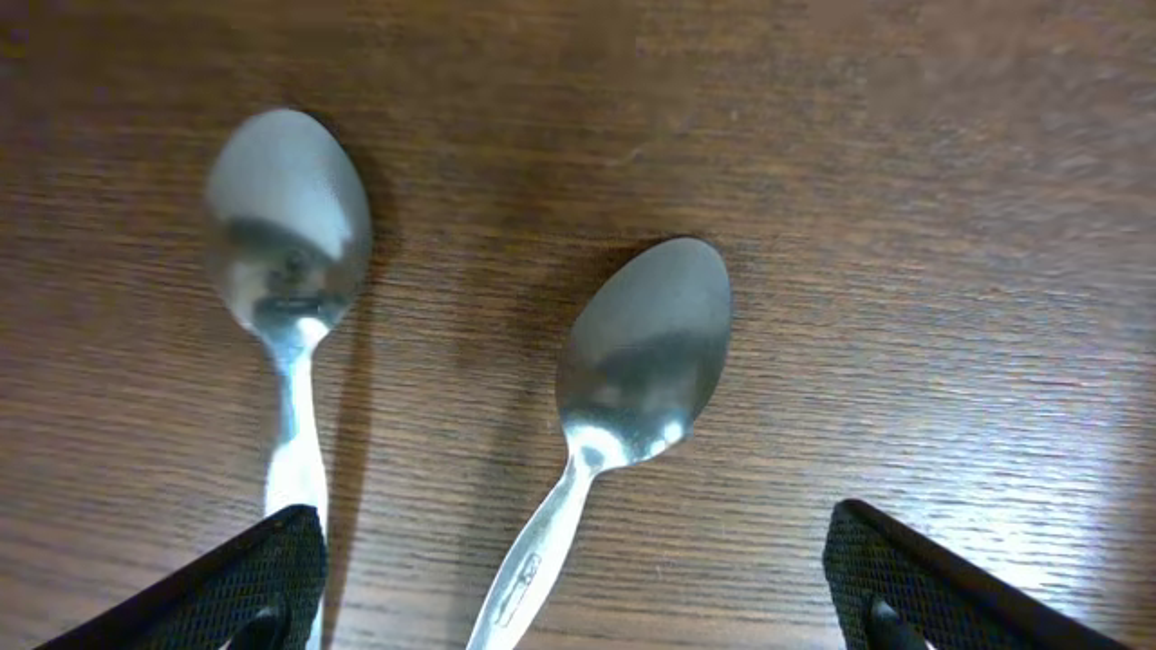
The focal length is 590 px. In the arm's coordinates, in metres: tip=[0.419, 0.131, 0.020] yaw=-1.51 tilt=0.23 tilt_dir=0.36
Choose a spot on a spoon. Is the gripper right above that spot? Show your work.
Spoon: at (640, 369)
Going straight down, the gripper lands at: (579, 488)
Offset right in the picture ≈ 0.011 m
Offset up in the picture ≈ 0.024 m
Picture right, in the arm's axes = (cos(yaw), sin(yaw)) = (cos(-1.51), sin(-1.51)) = (0.061, -0.998)
Picture up, in the arm's axes = (-sin(yaw), cos(yaw)) = (0.998, 0.061)
Move = offset right × picture right + offset up × picture up = 0.011 × (0.061, -0.998) + 0.024 × (0.998, 0.061) = (0.025, -0.010) m
New position = tip + move = (0.419, 0.131) + (0.025, -0.010) = (0.444, 0.121) m
Length of the move = √(0.025² + (-0.010)²) = 0.027 m
Lined up (within 0.02 m)? 0.027 ≥ 0.02, so no
